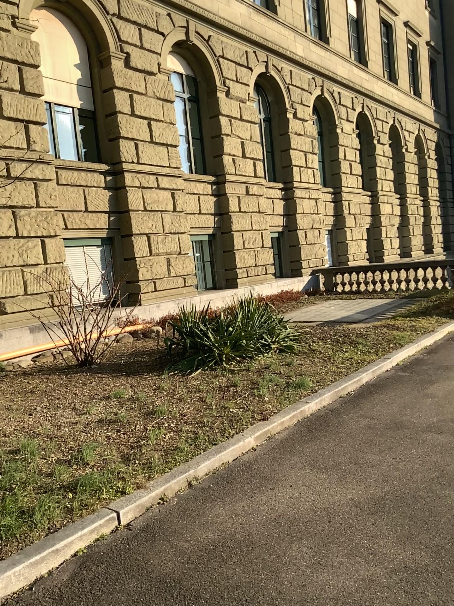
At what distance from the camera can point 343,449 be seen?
156 inches

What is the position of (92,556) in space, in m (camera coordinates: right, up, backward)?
(-0.74, -1.44, -2.79)

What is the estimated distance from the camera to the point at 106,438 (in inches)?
167

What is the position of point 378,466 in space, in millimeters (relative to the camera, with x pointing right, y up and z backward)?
(1094, -1219, -3605)

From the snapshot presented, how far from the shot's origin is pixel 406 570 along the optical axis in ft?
8.07

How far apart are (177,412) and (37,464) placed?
4.72 feet

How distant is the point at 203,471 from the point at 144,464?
0.44 m

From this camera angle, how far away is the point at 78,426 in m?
4.51

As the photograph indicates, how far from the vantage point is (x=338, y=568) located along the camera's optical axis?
253 centimetres

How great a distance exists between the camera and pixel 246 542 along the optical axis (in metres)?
2.81

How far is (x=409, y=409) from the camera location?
4.76 metres

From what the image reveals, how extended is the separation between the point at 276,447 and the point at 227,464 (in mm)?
493

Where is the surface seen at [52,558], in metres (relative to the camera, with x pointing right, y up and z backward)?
(-0.94, -1.42, -2.72)

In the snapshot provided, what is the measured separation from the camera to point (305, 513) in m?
3.05

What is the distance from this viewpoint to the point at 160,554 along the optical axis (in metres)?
2.76
